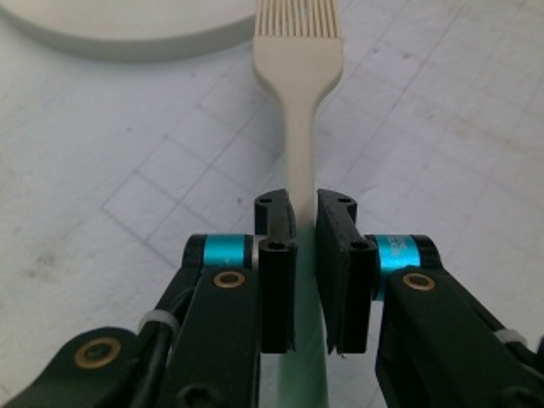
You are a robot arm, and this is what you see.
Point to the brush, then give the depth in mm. 298,68, 110 mm
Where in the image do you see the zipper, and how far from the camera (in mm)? not in frame
